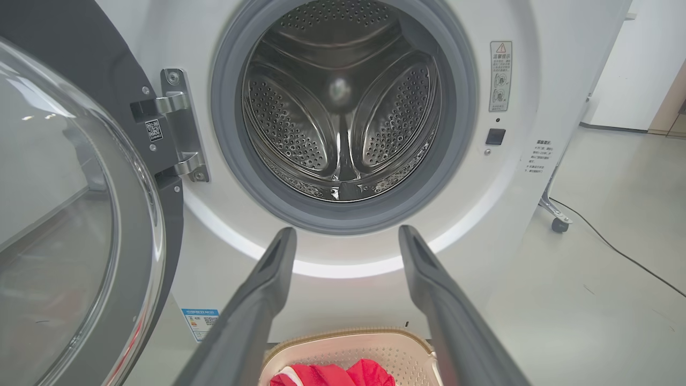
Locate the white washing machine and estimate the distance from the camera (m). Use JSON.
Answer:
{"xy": [525, 96], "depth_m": 0.297}

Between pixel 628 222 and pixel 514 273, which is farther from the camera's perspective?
pixel 628 222

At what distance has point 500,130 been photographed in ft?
1.059

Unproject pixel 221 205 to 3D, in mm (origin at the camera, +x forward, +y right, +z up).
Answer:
(360, -164, -25)

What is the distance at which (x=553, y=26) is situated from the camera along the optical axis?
0.828 feet

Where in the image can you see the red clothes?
(343, 375)

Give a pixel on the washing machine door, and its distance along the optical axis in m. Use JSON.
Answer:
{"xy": [69, 214], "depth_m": 0.182}

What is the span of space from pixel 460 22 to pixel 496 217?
0.255 m

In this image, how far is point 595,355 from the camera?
53.1 centimetres

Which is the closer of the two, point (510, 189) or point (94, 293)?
point (94, 293)

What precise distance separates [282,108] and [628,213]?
4.914 ft

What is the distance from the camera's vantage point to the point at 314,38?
530mm

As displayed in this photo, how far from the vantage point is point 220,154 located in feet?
1.070

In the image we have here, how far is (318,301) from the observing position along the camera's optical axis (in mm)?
434

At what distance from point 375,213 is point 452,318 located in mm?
318

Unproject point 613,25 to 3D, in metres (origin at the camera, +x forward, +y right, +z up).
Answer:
(0.252, 0.285, 0.170)

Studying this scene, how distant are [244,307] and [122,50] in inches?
10.30

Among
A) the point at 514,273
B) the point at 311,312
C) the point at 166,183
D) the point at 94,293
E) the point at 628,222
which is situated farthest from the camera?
the point at 628,222

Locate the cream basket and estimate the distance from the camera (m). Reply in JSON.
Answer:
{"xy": [349, 343], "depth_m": 0.408}

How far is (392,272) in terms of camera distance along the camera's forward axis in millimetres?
407

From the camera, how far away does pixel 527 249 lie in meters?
0.835
